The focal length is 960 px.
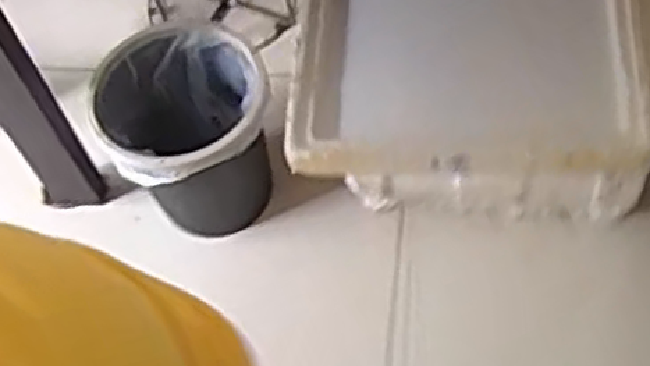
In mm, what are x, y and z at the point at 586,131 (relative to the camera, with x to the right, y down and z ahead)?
(314, -62, 1130)

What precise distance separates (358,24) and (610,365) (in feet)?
1.943

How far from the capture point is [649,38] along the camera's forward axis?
112.7cm

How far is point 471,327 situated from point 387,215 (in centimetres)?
21.0

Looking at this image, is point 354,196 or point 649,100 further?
point 354,196

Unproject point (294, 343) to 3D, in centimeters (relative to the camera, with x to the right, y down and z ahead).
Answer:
(-4.3, 23.2, 141.9)

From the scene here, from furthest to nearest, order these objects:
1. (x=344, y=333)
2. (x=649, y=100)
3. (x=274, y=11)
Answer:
(x=274, y=11) → (x=344, y=333) → (x=649, y=100)

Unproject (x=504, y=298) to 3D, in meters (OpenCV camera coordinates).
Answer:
(0.264, 0.169, 1.399)

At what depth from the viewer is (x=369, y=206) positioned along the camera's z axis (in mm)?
1464

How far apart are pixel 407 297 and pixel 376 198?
0.510 feet

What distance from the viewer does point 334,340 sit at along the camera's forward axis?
141.5 centimetres

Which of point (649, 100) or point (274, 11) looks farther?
point (274, 11)

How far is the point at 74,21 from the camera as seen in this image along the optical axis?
198.3 centimetres

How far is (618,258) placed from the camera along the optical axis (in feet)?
4.587

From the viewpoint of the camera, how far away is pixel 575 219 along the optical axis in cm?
141.6

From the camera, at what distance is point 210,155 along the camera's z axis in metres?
1.277

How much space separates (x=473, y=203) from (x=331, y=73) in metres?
0.371

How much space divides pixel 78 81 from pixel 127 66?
0.336 meters

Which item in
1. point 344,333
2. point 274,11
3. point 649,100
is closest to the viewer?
point 649,100

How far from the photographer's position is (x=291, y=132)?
1173 mm

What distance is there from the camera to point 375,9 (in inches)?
46.33

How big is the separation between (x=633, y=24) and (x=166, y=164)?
618 millimetres
